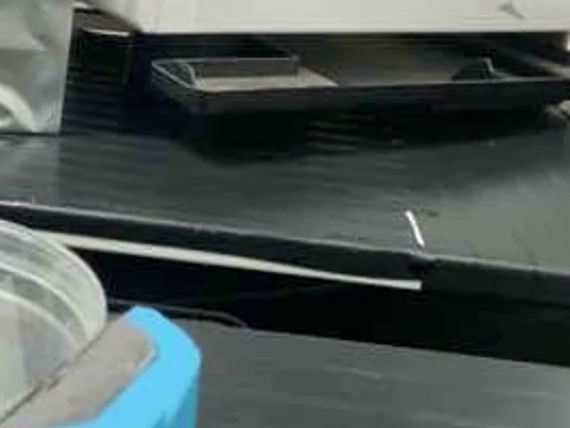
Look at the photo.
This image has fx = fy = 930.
(1) Am I right that the spot at pixel (x=208, y=307) is closer to the camera than the spot at pixel (x=556, y=178), or not?
[a] Yes
[b] No
Solution: a
(2) Compute the depth of the spot at pixel (x=286, y=140) in camera coordinates.
[a] 174.4 centimeters
[b] 19.3 centimeters
[c] 40.2 centimeters
[d] 83.8 centimeters
Solution: c
(3) Is the spot at pixel (x=108, y=242) less than 60 centimeters from the camera?
[a] No
[b] Yes
Solution: b
(4) In this image, is the spot at pixel (x=5, y=95) over 20 centimeters away from the camera?
[a] No
[b] Yes
Solution: b
(5) From where this photo was taken, how far away is the spot at pixel (x=553, y=232)?
[a] 35.5 centimeters
[b] 69.8 centimeters
[c] 137.1 centimeters
[d] 18.1 centimeters
Solution: a
